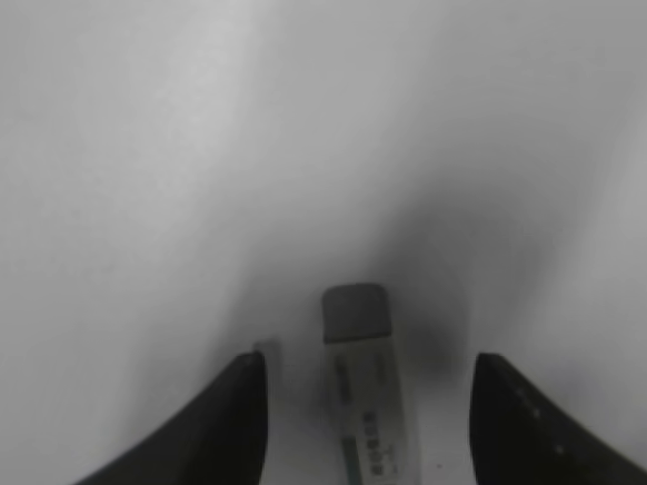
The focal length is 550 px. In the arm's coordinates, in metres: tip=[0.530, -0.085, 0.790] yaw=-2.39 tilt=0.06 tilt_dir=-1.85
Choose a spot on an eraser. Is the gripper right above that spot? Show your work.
Eraser: at (369, 424)
Going straight down, the gripper lands at: (368, 410)
Gap right in the image: about -0.001 m
Gap up in the image: about 0.004 m
Image right, in the arm's axes = (cos(yaw), sin(yaw)) = (cos(-2.39), sin(-2.39)) = (-0.731, -0.683)
Image up, in the arm's axes = (-sin(yaw), cos(yaw)) = (0.683, -0.731)
Move = gap right * image right + gap up * image up = -0.001 * (-0.731, -0.683) + 0.004 * (0.683, -0.731) = (0.003, -0.002) m
New position = tip + move = (0.530, -0.085) + (0.003, -0.002) = (0.533, -0.087) m
Distance to move = sqrt(0.003^2 + (-0.002)^2) = 0.004 m
Lined up (within 0.02 m)? 0.004 < 0.02, so yes
